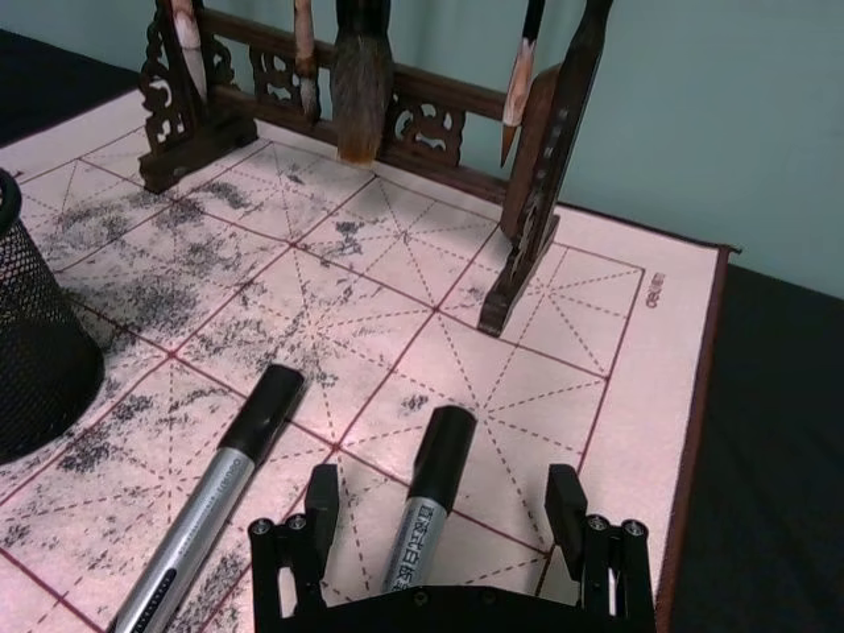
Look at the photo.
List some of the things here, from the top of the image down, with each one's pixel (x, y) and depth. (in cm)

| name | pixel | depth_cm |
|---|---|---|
| calligraphy brush | [187, 33] | 29.8 |
| calligraphy brush | [306, 67] | 28.1 |
| calligraphy brush | [363, 69] | 24.8 |
| calligraphy brush | [517, 94] | 23.2 |
| wooden brush rack | [427, 112] | 28.1 |
| white calligraphy practice mat | [371, 285] | 30.3 |
| black mesh pen holder | [52, 369] | 21.4 |
| black and silver marker | [247, 443] | 21.2 |
| black and silver marker | [441, 458] | 21.2 |

